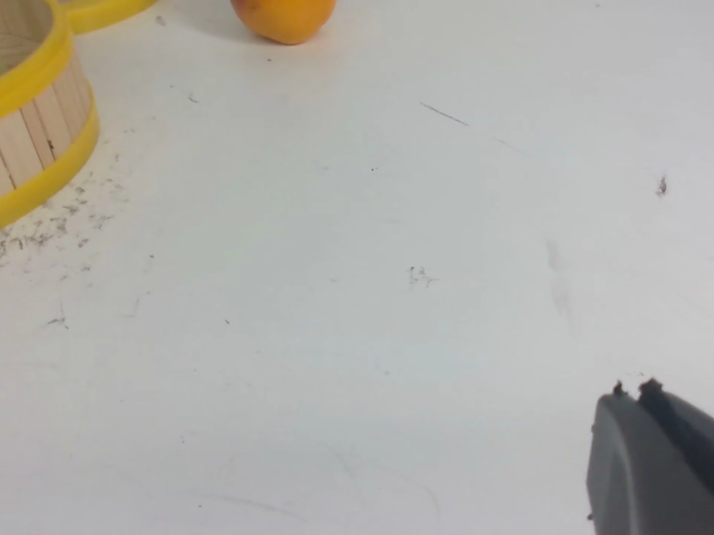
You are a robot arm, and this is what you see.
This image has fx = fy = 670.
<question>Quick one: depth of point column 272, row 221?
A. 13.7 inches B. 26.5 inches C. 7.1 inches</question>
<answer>A</answer>
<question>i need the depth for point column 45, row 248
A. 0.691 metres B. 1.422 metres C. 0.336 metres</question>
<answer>C</answer>
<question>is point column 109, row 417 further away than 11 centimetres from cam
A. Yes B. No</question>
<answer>A</answer>
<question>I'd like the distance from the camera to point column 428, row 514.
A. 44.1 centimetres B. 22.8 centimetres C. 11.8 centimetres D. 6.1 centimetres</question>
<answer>B</answer>
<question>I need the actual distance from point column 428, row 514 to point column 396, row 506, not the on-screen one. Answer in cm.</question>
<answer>1.1 centimetres</answer>
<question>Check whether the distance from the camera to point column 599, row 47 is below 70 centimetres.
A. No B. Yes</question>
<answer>B</answer>
